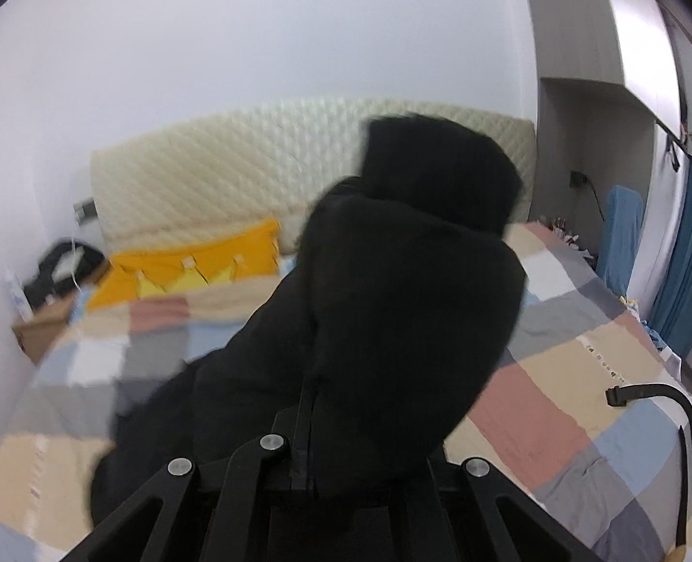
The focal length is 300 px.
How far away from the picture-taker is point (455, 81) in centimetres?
90.8

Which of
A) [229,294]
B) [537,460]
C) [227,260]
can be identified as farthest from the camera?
[227,260]

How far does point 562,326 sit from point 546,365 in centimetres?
16.5

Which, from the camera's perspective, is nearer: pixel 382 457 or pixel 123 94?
pixel 382 457

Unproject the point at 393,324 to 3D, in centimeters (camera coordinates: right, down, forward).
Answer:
(1.2, 1.1, 7.3)

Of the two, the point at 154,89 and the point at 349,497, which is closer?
the point at 349,497

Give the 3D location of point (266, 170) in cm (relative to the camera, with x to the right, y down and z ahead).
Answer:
(-24.9, -35.9, 88.7)

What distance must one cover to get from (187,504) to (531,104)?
58.57 inches

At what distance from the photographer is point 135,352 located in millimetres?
551

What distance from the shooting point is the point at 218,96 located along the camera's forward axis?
2.658 feet

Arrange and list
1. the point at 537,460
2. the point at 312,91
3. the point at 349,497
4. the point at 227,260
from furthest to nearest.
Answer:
1. the point at 312,91
2. the point at 227,260
3. the point at 537,460
4. the point at 349,497

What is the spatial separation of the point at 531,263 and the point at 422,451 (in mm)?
897

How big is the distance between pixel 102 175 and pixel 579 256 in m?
1.700

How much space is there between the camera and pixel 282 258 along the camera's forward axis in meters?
0.935

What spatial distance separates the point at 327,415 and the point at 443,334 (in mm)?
37

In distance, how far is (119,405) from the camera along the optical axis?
42.2 cm

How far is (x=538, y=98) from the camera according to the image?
895 millimetres

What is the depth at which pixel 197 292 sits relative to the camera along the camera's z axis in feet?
2.196

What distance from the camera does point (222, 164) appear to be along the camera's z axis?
2.783ft

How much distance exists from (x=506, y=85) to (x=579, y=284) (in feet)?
2.815

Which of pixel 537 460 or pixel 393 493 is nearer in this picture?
pixel 393 493

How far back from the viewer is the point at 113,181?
77.8cm

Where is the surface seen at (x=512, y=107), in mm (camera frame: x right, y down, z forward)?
(712, -755, 971)
